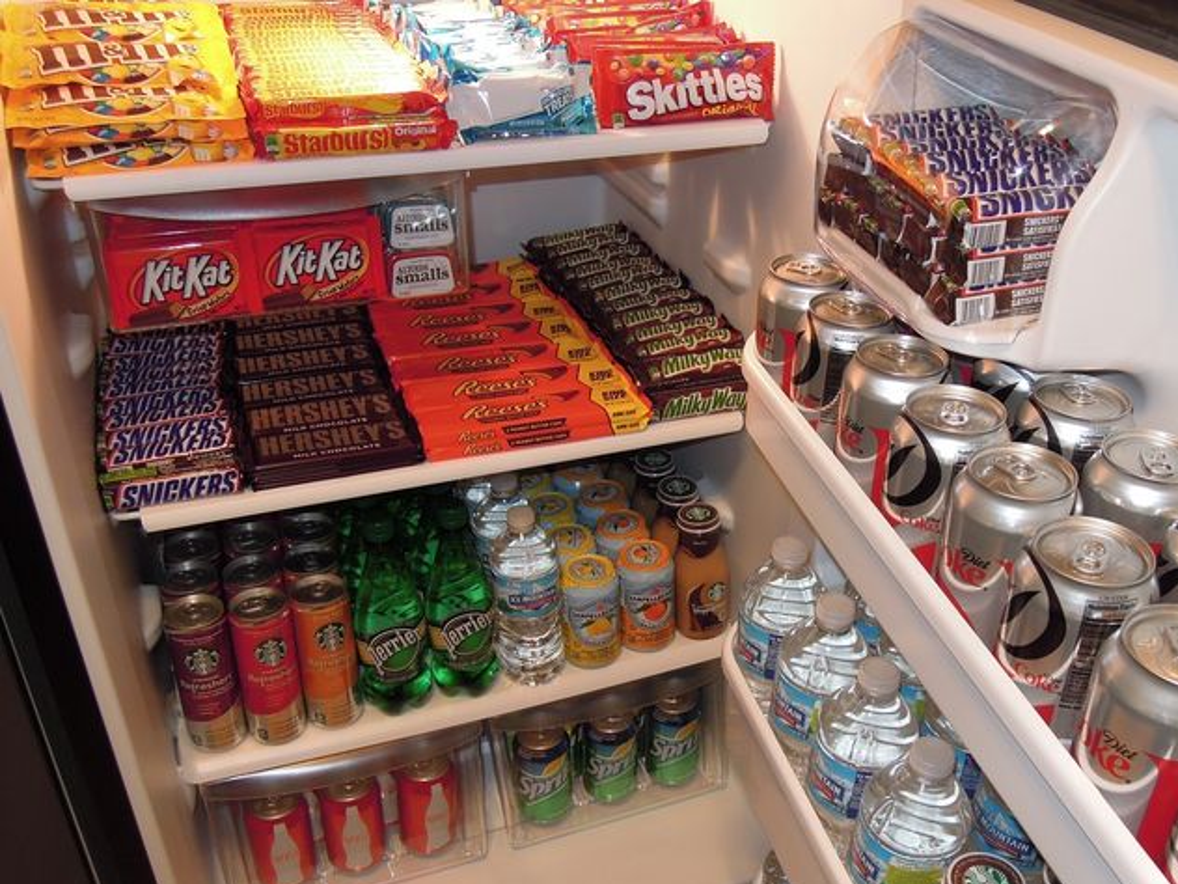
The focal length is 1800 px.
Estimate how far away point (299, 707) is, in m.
1.617
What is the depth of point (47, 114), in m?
1.335
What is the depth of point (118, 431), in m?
1.489
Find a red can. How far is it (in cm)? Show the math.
Location: (267, 664)
Edge pixels: (256, 588), (280, 743)
Size in the image = √((280 − 256)² + (743 − 588)²) = 157 px
True size ≈ 13.6 cm
Depth = focal length × true size / size in the image = 1800 × 13.6 / 157 = 155.9 cm
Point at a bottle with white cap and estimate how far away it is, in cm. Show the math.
Location: (856, 745)
Edge pixels: (824, 830), (888, 661)
Size in the image = √((888 − 824)² + (830 − 661)²) = 181 px
True size ≈ 13.3 cm
Depth = focal length × true size / size in the image = 1800 × 13.3 / 181 = 132.3 cm
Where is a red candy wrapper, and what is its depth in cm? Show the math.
Location: (681, 82)
Edge pixels: (595, 86), (774, 79)
Size in the image = √((774 − 595)² + (86 − 79)²) = 179 px
True size ≈ 14.7 cm
Depth = focal length × true size / size in the image = 1800 × 14.7 / 179 = 147.8 cm
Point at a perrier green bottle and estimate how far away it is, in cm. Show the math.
Location: (388, 621)
Edge pixels: (375, 508), (399, 711)
Size in the image = √((399 − 375)² + (711 − 508)²) = 204 px
True size ≈ 18.5 cm
Depth = focal length × true size / size in the image = 1800 × 18.5 / 204 = 163.2 cm
